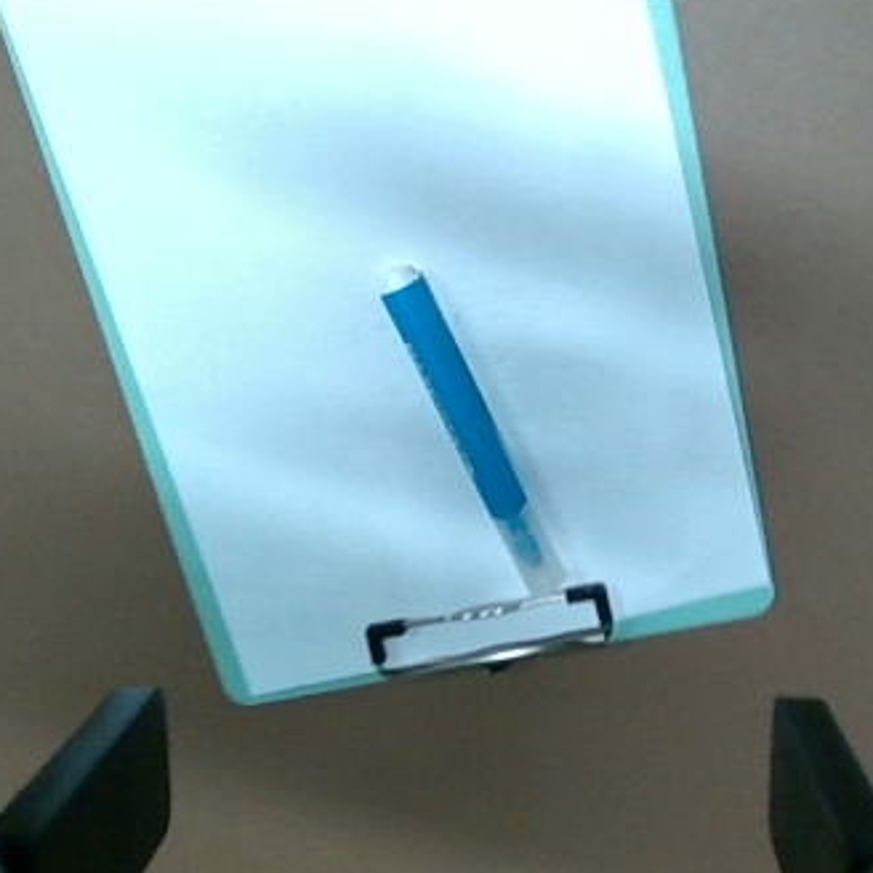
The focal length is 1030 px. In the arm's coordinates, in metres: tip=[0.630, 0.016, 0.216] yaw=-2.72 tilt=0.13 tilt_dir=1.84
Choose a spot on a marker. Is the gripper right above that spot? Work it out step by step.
Marker: pixel (413, 310)
Going straight down, the gripper lands at: (522, 366)
Gap right in the picture ≈ -0.038 m
Gap up in the picture ≈ 0.023 m
Picture right, in the arm's axes = (cos(yaw), sin(yaw)) = (cos(-2.72), sin(-2.72)) = (-0.912, -0.409)
Picture up, in the arm's axes = (-sin(yaw), cos(yaw)) = (0.409, -0.912)
Move = gap right × picture right + gap up × picture up = -0.038 × (-0.912, -0.409) + 0.023 × (0.409, -0.912) = (0.044, -0.005) m
New position = tip + move = (0.630, 0.016) + (0.044, -0.005) = (0.674, 0.011) m
Distance to move = √(0.044² + (-0.005)²) = 0.044 m
Lined up (within 0.02 m)? 0.044 ≥ 0.02, so no
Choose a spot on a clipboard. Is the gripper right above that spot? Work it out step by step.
Clipboard: pixel (331, 49)
Going straight down, the gripper lands at: (522, 366)
Gap right in the picture ≈ -0.062 m
Gap up in the picture ≈ 0.112 m
Picture right, in the arm's axes = (cos(yaw), sin(yaw)) = (cos(-2.72), sin(-2.72)) = (-0.912, -0.409)
Picture up, in the arm's axes = (-sin(yaw), cos(yaw)) = (0.409, -0.912)
Move = gap right × picture right + gap up × picture up = -0.062 × (-0.912, -0.409) + 0.112 × (0.409, -0.912) = (0.102, -0.077) m
New position = tip + move = (0.630, 0.016) + (0.102, -0.077) = (0.732, -0.061) m
Distance to move = √(0.102² + (-0.077)²) = 0.128 m
Lined up (within 0.02 m)? 0.128 ≥ 0.02, so no
